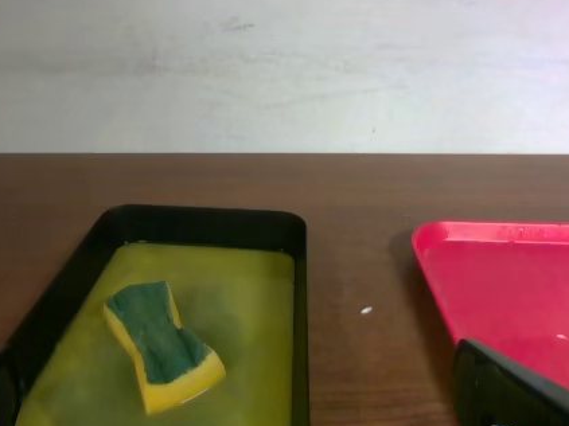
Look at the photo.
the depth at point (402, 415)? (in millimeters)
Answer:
279
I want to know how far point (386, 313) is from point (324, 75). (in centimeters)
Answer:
33.7
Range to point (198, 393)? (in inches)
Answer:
10.7
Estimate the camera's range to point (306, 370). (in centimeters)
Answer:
26.0
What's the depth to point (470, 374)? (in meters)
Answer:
0.092
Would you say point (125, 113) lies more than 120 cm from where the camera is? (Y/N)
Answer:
N.
